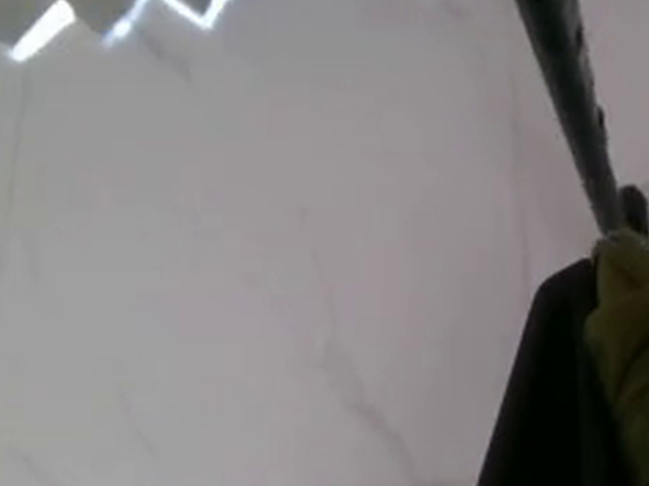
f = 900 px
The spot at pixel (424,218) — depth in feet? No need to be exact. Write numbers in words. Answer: Four feet
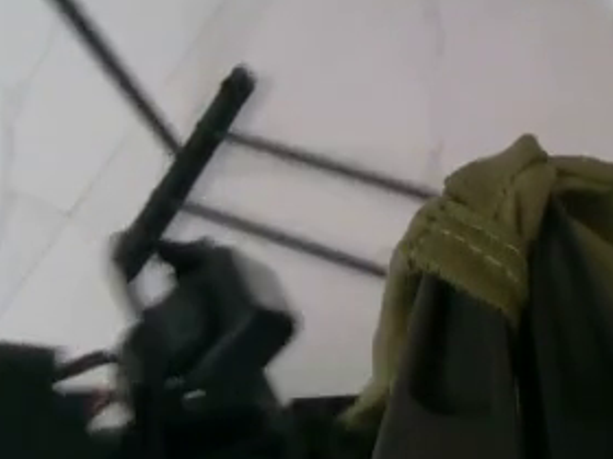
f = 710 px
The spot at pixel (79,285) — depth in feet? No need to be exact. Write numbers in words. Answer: Four feet
